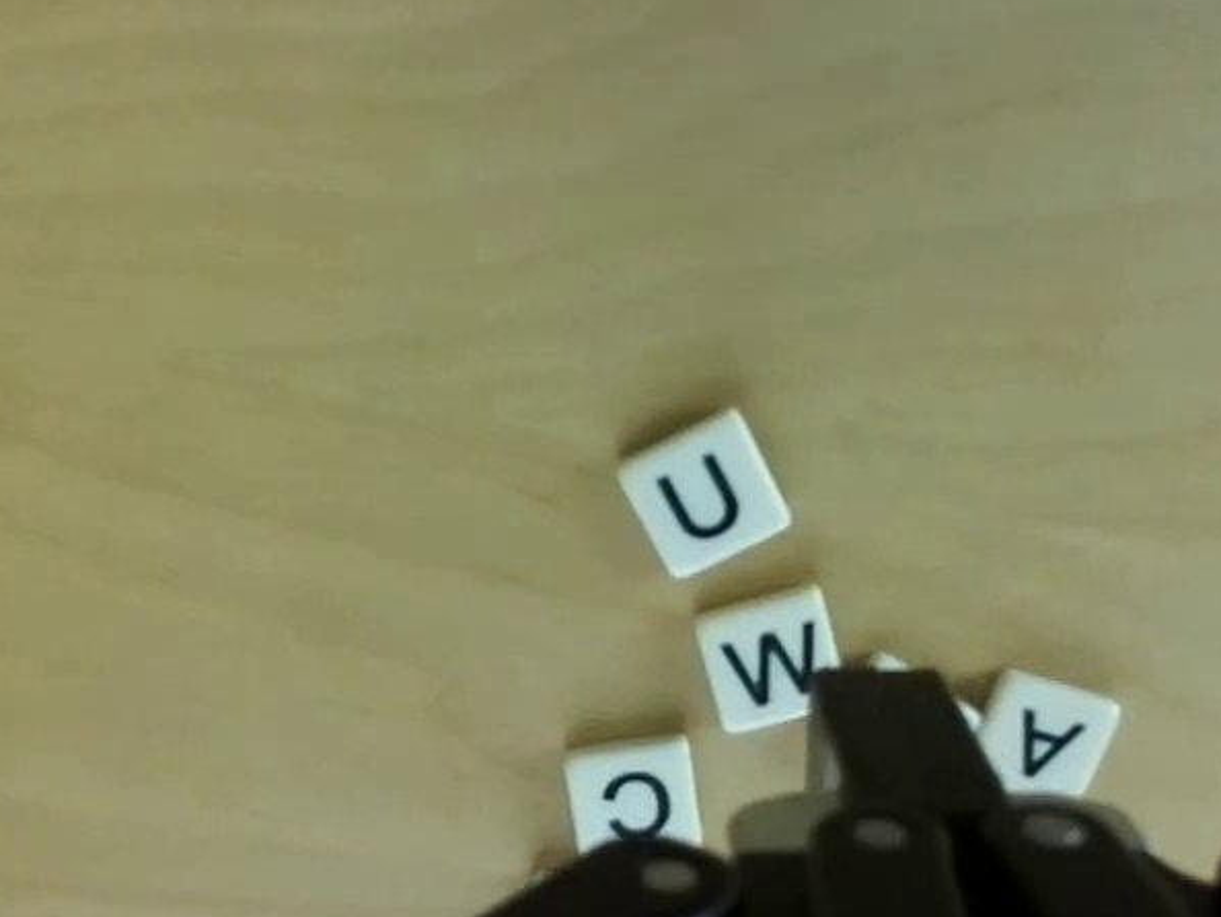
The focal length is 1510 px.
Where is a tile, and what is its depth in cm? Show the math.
Location: (701, 490)
Endpoints: (645, 524), (765, 466)
Size in the image = √((765 − 645)² + (524 − 466)²) = 133 px
Actual size ≈ 1.8 cm
Distance = focal length × actual size / size in the image = 1510 × 1.8 / 133 = 20.4 cm
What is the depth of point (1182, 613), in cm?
21.9
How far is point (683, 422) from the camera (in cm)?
20.6
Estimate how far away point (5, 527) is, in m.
0.21
